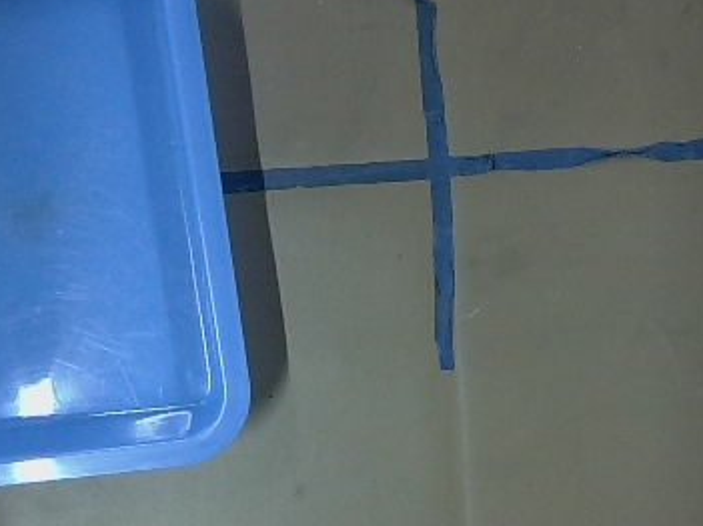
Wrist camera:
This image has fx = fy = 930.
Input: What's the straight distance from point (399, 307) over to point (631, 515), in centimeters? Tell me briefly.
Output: About 16.4 cm.
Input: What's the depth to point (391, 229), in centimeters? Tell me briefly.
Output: 46.4 cm.
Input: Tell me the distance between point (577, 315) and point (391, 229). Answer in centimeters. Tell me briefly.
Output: Best guess: 10.3 cm.
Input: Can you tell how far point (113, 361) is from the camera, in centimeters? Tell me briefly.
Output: Estimated at 48.1 cm.
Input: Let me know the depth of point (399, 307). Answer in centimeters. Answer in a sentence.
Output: That's 46.7 cm.
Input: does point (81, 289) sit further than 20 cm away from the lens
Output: Yes
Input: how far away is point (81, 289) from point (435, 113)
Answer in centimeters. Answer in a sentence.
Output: The distance is about 19.7 cm.
